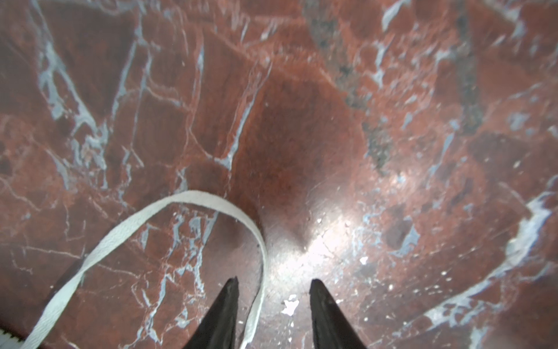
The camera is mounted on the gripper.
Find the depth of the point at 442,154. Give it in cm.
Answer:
It's 9.4 cm away.
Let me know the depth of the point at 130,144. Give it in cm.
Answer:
Estimated at 9.6 cm.
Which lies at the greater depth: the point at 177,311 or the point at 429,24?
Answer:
It's the point at 177,311.
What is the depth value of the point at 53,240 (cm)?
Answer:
11.1 cm, roughly.
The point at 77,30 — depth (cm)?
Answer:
The depth is 8.3 cm.
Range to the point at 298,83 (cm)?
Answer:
Somewhere near 8.7 cm.
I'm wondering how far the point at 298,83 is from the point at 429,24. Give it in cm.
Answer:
About 5.6 cm.
